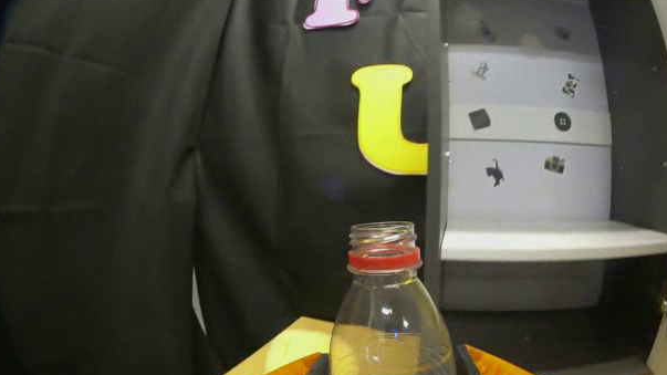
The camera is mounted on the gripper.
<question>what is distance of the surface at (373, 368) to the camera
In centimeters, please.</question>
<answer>I'd estimate 11.2 centimeters.</answer>
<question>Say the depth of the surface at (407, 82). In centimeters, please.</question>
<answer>Roughly 84.5 centimeters.</answer>
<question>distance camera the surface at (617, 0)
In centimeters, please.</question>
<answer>About 38.8 centimeters.</answer>
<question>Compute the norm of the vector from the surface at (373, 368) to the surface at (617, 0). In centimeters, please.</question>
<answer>Just about 72.9 centimeters.</answer>
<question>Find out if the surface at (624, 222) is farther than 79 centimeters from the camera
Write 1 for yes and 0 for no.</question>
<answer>0</answer>
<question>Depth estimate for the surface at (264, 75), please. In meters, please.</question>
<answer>Roughly 1.028 meters.</answer>
